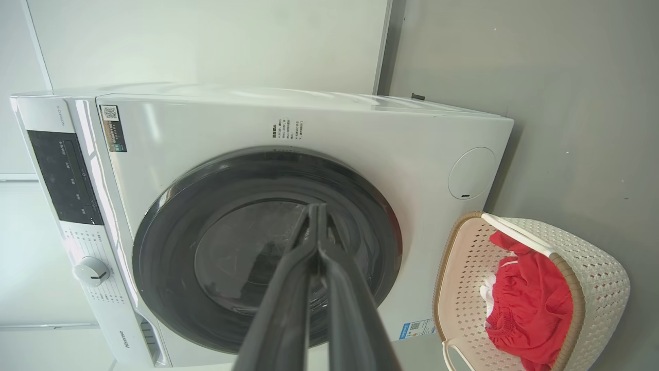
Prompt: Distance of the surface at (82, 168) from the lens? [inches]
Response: The camera is 16.0in from the surface at (82, 168).

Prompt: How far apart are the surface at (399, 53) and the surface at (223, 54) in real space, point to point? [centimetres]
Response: I get 63.6cm.

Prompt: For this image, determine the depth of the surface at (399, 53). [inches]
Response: The depth is 37.0in.

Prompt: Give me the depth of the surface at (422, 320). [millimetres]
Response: Roughly 677mm from the viewpoint.

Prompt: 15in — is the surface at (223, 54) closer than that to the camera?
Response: no

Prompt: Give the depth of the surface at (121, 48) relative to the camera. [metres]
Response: The surface at (121, 48) sits about 0.786m away.

